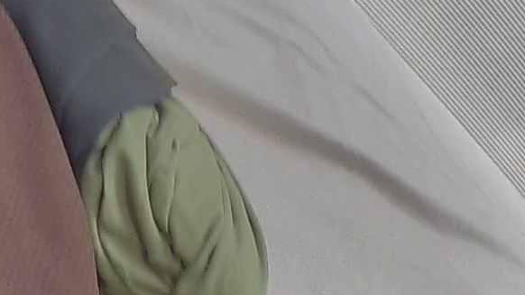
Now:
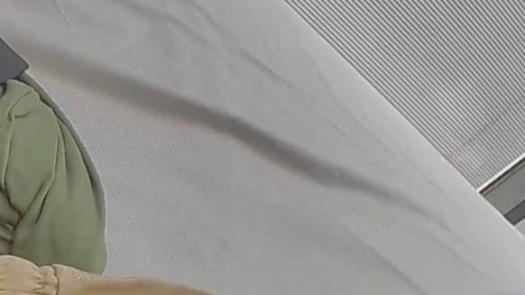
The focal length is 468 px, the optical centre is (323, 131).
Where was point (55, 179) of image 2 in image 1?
[224, 226]
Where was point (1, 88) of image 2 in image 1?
[158, 110]
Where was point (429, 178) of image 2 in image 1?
[519, 229]
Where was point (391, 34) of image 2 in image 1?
[481, 78]
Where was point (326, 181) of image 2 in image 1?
[443, 231]
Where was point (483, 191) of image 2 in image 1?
out of view
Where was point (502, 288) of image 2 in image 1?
out of view
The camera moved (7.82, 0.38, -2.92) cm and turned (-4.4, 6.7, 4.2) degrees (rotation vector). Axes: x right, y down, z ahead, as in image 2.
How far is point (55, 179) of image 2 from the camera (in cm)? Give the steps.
In image 1: (224, 226)
Lens distortion: too large to triangulate
Depth by eye: about 22.9 cm
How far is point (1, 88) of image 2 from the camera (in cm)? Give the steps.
In image 1: (158, 110)
Lens distortion: too large to triangulate
Depth by eye: about 22.9 cm
